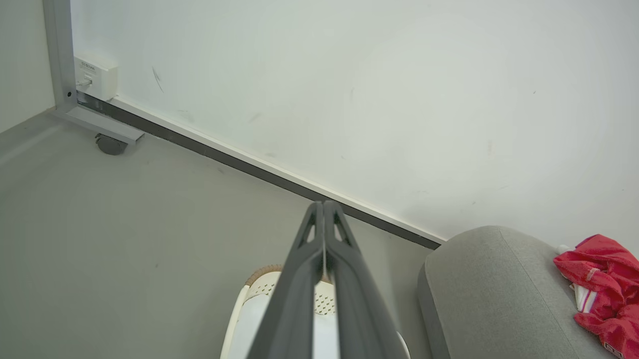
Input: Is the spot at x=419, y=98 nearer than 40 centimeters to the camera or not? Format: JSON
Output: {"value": false}
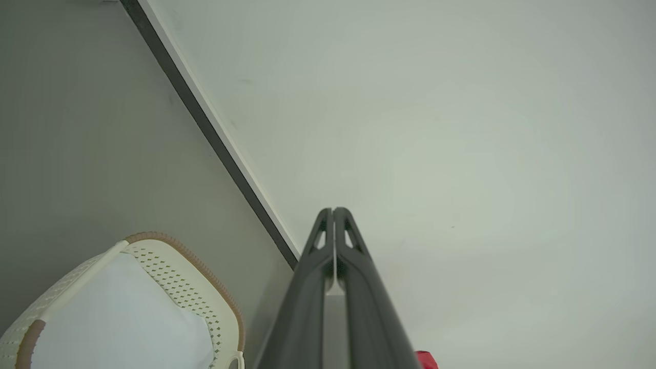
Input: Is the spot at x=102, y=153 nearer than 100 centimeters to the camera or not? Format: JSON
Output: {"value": true}
